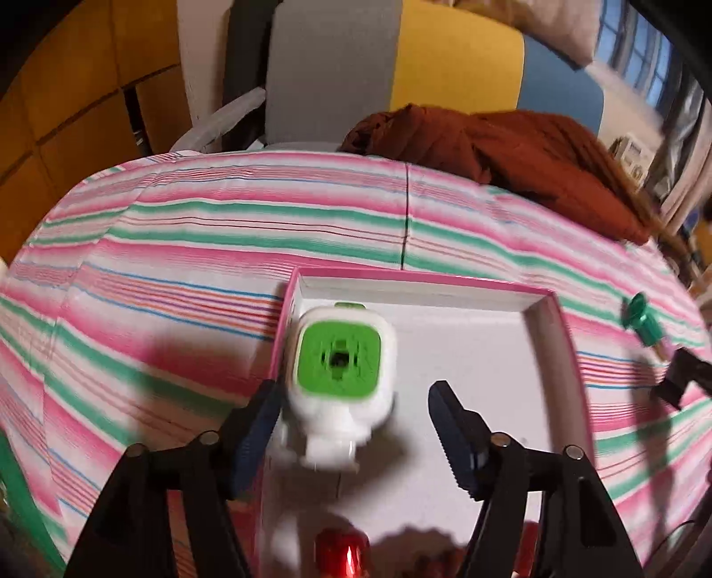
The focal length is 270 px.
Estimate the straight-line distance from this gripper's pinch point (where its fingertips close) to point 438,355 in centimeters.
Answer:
6.4

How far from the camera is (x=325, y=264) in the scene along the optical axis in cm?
20.1

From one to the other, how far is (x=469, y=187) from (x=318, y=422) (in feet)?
1.003

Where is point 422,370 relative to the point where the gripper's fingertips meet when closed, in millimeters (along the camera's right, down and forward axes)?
(42, 1, 28)

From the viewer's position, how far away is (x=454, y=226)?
0.238m

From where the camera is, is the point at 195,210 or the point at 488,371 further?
the point at 195,210

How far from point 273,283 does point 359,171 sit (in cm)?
17.4

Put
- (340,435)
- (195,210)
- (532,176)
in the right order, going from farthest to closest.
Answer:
(532,176) → (195,210) → (340,435)

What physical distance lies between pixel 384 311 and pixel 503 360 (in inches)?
3.51

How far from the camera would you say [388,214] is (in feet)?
0.780

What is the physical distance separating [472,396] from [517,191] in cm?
30.1

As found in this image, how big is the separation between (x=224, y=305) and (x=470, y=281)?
16.9cm

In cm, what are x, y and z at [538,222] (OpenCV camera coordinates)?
(22.6, -10.8, 26.6)

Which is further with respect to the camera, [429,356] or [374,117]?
[374,117]

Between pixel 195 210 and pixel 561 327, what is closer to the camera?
pixel 561 327

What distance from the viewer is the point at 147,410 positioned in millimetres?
135

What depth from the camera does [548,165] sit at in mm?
277

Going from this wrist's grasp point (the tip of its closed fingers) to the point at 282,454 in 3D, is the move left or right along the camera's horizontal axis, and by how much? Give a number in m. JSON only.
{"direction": "left", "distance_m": 0.038}

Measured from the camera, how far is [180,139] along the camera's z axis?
0.391 m

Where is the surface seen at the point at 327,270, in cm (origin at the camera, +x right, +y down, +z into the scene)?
(-1.6, -2.5, 16.4)

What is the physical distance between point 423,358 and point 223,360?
126 mm

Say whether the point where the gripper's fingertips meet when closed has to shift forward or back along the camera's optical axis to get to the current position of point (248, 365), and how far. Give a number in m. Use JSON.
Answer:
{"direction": "forward", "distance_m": 0.028}

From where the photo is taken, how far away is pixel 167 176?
0.279m

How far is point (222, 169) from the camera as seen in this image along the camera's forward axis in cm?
28.0

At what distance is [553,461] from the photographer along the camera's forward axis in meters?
0.061

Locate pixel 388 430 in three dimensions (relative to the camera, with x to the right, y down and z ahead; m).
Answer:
(0.019, 0.065, 0.139)

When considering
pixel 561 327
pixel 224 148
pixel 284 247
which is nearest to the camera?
pixel 561 327
